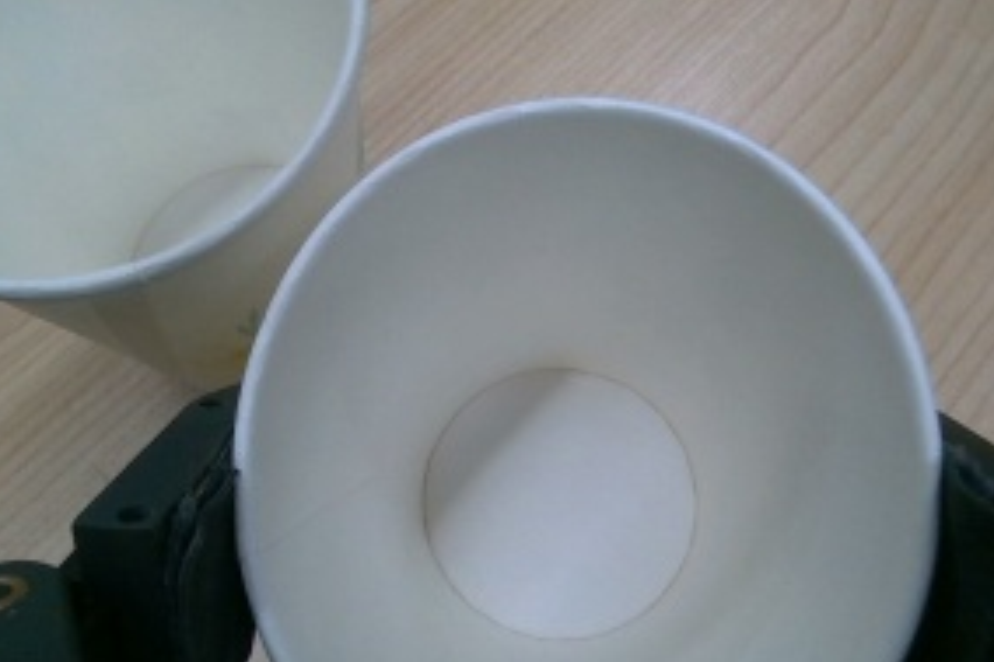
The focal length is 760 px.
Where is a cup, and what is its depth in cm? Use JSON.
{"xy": [589, 457], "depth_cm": 13.4}
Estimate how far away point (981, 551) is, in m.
0.07
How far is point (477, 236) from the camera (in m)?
0.10
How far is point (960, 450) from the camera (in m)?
0.08
